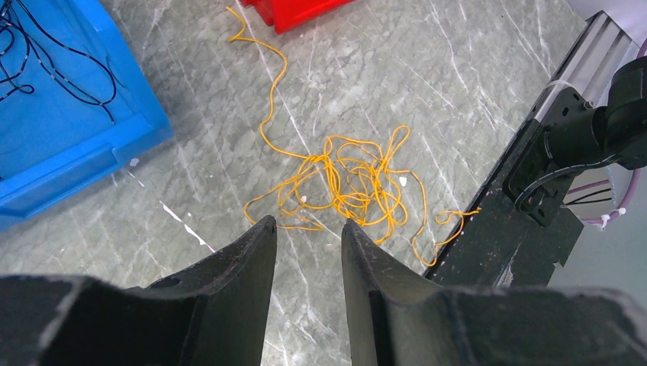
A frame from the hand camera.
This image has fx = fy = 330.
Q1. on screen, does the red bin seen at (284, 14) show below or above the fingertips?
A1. above

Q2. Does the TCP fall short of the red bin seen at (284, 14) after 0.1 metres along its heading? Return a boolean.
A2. true

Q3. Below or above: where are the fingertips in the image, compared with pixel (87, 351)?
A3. above

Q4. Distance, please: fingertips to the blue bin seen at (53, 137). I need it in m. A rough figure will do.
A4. approx. 0.23 metres

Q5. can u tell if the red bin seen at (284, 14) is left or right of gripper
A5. left

